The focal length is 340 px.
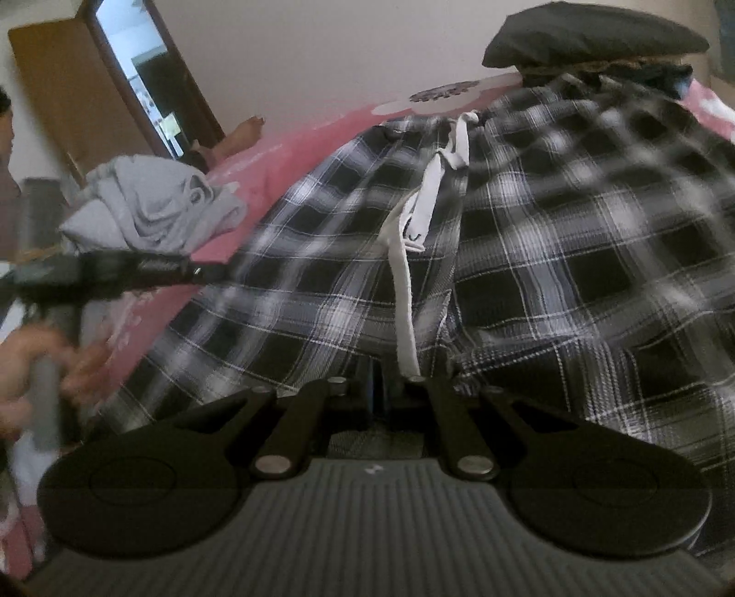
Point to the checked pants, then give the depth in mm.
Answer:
(551, 256), 144 mm

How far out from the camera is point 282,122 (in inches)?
60.47

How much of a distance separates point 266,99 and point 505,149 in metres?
1.611

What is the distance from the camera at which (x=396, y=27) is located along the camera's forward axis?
1031 mm

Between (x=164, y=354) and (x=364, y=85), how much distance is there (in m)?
1.388

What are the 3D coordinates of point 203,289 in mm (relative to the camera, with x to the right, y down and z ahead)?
(-145, 1, 268)

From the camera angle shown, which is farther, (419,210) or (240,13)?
(240,13)

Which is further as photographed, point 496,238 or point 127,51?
point 127,51

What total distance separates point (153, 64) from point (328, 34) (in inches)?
52.43

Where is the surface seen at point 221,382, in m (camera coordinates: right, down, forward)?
(-0.089, 0.056, 0.182)

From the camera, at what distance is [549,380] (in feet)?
0.348

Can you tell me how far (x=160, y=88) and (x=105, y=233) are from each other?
2145 millimetres

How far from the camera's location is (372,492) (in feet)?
0.168

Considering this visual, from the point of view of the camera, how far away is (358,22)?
41.55 inches

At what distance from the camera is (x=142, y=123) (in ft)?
5.517

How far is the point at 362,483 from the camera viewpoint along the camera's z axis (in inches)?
2.11

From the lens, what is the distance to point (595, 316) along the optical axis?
0.114 meters

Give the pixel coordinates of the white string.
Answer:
(404, 294)

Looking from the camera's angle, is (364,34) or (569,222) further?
(364,34)
